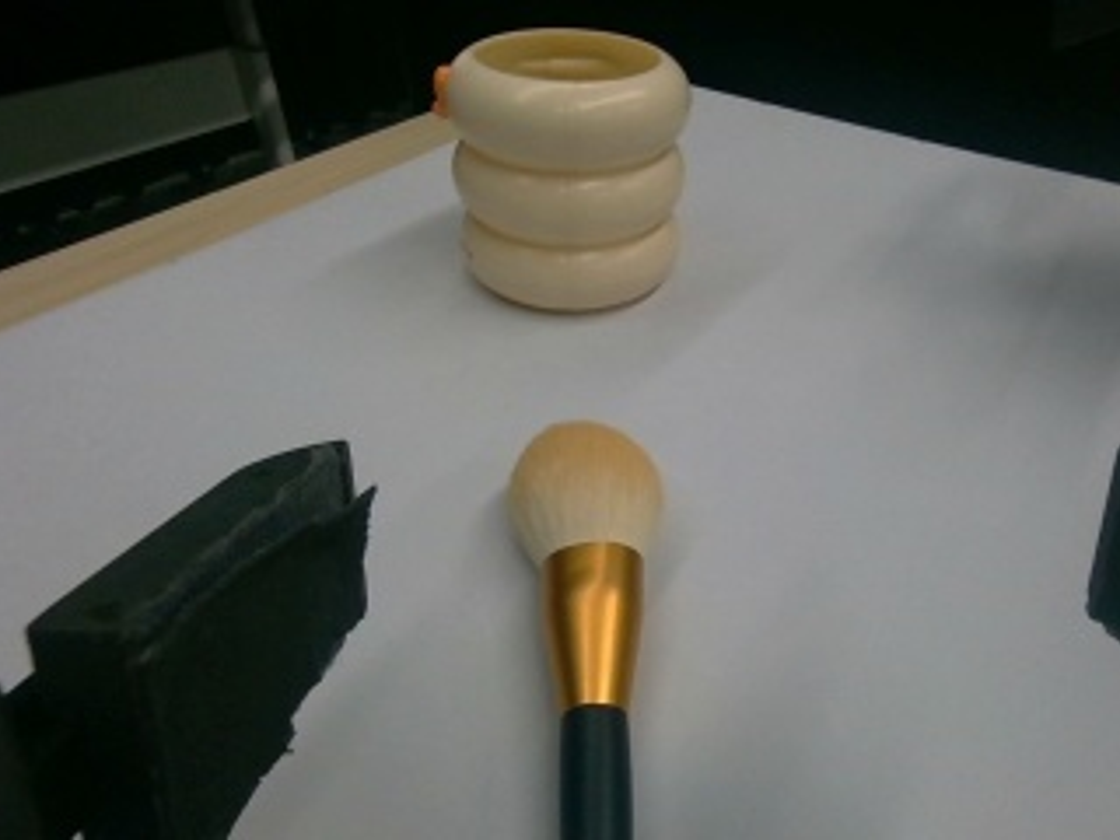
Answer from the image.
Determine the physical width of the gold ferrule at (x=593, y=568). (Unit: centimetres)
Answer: About 2.4 centimetres.
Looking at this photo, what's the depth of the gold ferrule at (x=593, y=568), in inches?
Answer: About 8.3 inches.
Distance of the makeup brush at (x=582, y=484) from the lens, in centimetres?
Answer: About 22.3 centimetres.
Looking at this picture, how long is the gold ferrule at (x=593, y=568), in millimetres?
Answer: About 43 millimetres.
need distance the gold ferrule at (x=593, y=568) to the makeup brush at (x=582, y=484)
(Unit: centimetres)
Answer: About 2.6 centimetres.
